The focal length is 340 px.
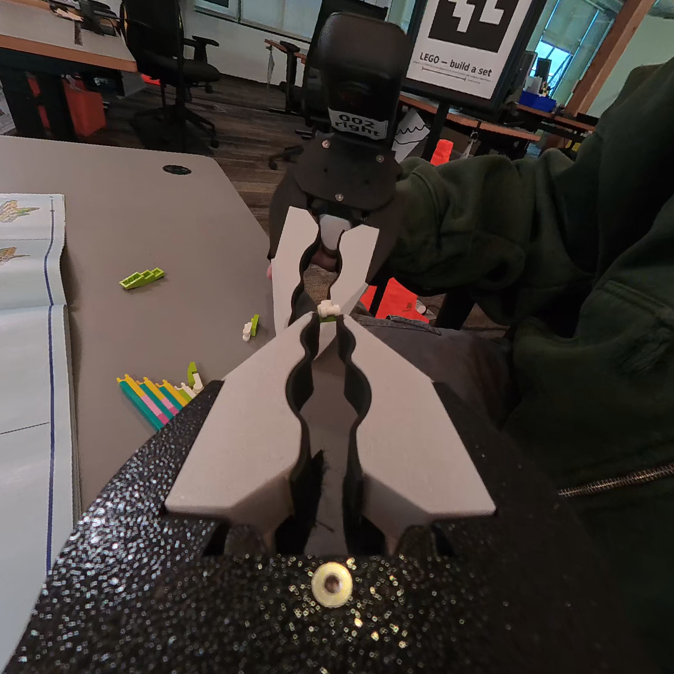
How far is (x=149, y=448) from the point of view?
0.073 m

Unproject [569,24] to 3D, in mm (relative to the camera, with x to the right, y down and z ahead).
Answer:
(3416, -4588, 5281)

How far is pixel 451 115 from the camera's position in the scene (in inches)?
81.75

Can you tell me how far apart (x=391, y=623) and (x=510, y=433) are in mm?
289

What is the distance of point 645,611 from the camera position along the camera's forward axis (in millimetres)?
175

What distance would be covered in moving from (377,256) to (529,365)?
157 mm

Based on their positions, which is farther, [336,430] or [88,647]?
[336,430]

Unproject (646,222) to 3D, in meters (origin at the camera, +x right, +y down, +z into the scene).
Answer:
(0.227, -0.083, 0.258)

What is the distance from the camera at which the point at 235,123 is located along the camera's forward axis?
3663 millimetres

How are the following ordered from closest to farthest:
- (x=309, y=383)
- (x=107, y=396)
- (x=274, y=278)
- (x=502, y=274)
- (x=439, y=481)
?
1. (x=439, y=481)
2. (x=309, y=383)
3. (x=107, y=396)
4. (x=274, y=278)
5. (x=502, y=274)

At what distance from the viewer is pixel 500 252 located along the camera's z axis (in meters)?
0.337

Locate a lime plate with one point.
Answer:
[328,319]

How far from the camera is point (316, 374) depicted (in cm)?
23.0

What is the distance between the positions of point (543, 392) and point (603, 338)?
5.3cm

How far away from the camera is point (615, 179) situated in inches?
10.34

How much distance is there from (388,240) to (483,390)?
24.4cm

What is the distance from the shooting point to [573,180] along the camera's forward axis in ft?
0.985

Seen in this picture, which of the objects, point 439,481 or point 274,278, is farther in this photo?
point 274,278
